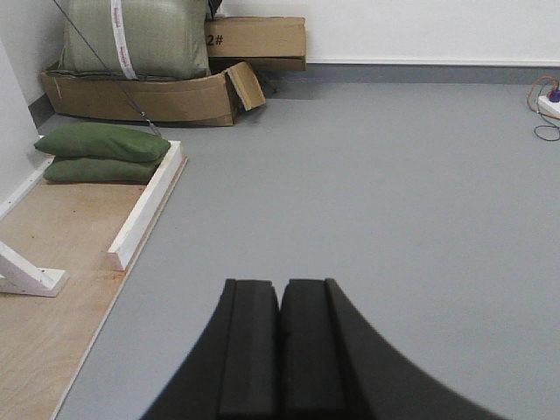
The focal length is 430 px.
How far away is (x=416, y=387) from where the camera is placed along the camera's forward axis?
0.279ft

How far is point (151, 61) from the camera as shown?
1875mm

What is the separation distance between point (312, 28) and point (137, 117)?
3.398 ft

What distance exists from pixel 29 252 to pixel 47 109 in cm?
107.2

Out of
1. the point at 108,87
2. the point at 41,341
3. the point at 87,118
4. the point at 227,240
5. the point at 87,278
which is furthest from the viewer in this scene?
the point at 87,118

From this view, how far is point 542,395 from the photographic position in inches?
39.76

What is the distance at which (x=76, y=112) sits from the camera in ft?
7.133

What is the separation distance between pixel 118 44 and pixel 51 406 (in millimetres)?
1431

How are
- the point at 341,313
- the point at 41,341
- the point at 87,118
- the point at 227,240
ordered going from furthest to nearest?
1. the point at 87,118
2. the point at 227,240
3. the point at 41,341
4. the point at 341,313

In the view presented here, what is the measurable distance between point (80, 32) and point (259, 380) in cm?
192.0

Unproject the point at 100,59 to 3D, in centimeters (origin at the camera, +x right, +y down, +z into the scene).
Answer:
(-73.0, -56.1, 176.9)

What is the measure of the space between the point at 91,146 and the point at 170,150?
0.289m

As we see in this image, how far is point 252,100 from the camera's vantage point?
82.19 inches

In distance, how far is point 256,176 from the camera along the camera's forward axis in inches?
69.04

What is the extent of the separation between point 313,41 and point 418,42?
0.558 meters

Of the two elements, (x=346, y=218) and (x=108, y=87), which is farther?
(x=108, y=87)

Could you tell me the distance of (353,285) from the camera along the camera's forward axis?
4.206 feet

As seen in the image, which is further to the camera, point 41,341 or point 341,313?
point 41,341

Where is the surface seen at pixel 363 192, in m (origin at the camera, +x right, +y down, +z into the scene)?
(0.319, -0.014, 1.645)

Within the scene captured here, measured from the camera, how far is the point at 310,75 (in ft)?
8.158

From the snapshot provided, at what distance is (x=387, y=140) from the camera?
1.952 m

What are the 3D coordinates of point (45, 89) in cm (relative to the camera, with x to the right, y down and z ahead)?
(-113.5, -52.0, 211.4)
